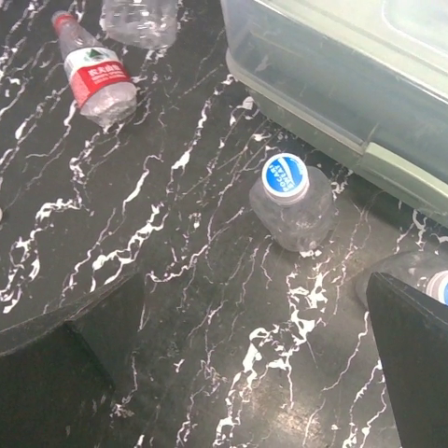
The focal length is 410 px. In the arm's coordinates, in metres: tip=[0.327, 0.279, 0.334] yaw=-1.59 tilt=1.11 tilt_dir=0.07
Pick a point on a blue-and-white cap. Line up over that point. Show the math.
Blue-and-white cap: at (285, 175)
Spot straight below the gripper: (303, 307)
Error right in the picture: about 0.002 m
Error up in the picture: about 0.079 m
Picture right, in the arm's axes = (cos(yaw), sin(yaw)) = (cos(-1.59), sin(-1.59)) = (-0.019, -1.000)
Picture up, in the arm's axes = (-sin(yaw), cos(yaw)) = (1.000, -0.019)
Move = error right * picture right + error up * picture up = 0.002 * (-0.019, -1.000) + 0.079 * (1.000, -0.019) = (0.079, -0.004) m
New position = tip + move = (0.327, 0.279) + (0.079, -0.004) = (0.406, 0.275) m
Distance to move = sqrt(0.079^2 + (-0.004)^2) = 0.079 m
Lined up before the move (within 0.02 m)? 0.079 >= 0.02, so no
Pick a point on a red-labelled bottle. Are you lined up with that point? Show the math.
Red-labelled bottle: at (104, 89)
Spot straight below the gripper: (303, 307)
Error right in the picture: about -0.230 m
Error up in the picture: about 0.262 m
Picture right, in the arm's axes = (cos(yaw), sin(yaw)) = (cos(-1.59), sin(-1.59)) = (-0.019, -1.000)
Picture up, in the arm's axes = (-sin(yaw), cos(yaw)) = (1.000, -0.019)
Move = error right * picture right + error up * picture up = -0.230 * (-0.019, -1.000) + 0.262 * (1.000, -0.019) = (0.266, 0.225) m
New position = tip + move = (0.327, 0.279) + (0.266, 0.225) = (0.593, 0.504) m
Distance to move = sqrt(0.266^2 + 0.225^2) = 0.348 m
Lined up (within 0.02 m)? 0.348 >= 0.02, so no
